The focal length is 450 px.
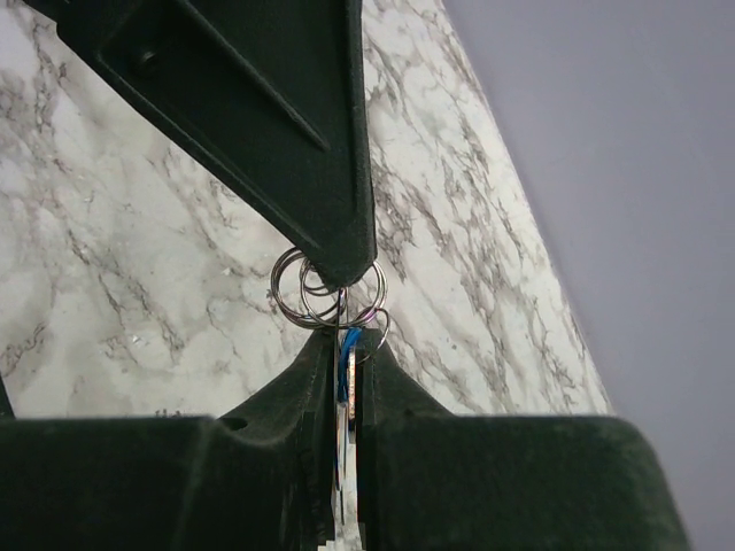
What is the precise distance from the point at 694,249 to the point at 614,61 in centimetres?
28.0

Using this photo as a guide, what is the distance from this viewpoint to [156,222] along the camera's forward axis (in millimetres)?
388

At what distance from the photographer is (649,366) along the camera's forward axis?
0.684 m

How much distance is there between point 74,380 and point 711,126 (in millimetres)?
731

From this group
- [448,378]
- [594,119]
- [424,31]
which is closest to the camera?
[448,378]

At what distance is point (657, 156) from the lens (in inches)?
23.88

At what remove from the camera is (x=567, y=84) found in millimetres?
667

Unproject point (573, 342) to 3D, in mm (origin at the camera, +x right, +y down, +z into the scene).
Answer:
(323, 102, 716)

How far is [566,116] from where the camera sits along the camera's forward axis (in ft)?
2.237

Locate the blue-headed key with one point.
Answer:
[351,341]

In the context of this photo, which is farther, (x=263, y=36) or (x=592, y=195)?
(x=592, y=195)

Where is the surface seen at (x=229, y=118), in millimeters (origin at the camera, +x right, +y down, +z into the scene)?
(-35, -39, 110)

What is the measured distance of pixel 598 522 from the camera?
0.030m

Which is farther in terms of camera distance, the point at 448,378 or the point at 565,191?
the point at 565,191

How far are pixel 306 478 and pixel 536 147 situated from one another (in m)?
0.753

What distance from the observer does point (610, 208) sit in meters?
0.669

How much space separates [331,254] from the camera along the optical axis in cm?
12.1

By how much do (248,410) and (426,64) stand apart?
70.8 cm
